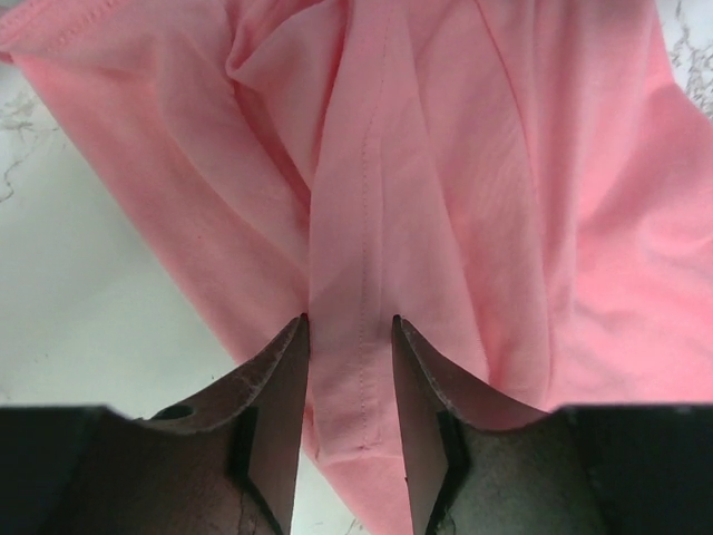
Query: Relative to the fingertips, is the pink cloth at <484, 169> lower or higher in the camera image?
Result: higher
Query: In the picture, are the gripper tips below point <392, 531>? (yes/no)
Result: no
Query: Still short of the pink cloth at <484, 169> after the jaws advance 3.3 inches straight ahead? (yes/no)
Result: no
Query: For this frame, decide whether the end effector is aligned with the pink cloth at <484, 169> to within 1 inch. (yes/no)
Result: no
